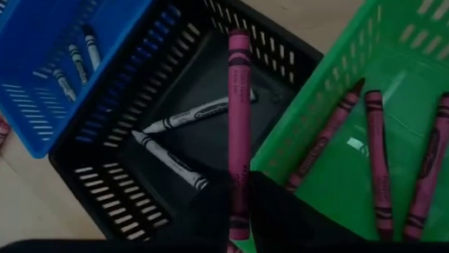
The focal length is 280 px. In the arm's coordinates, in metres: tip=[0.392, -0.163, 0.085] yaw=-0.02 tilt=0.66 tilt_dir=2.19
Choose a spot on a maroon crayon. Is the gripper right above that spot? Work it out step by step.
Maroon crayon: at (239, 108)
Going straight down, the gripper lands at: (286, 184)
Error right in the picture ~ 0.004 m
Error up in the picture ~ 0.026 m
Picture right, in the arm's axes = (cos(yaw), sin(yaw)) = (cos(-0.02), sin(-0.02)) = (1.000, -0.020)
Picture up, in the arm's axes = (-sin(yaw), cos(yaw)) = (0.020, 1.000)
Move = error right * picture right + error up * picture up = 0.004 * (1.000, -0.020) + 0.026 * (0.020, 1.000) = (0.005, 0.026) m
Goal = tip + move = (0.392, -0.163) + (0.005, 0.026) = (0.397, -0.137) m
Distance to move = sqrt(0.005**2 + 0.026**2) = 0.026 m
Lined up (within 0.02 m)? 0.026 >= 0.02, so no
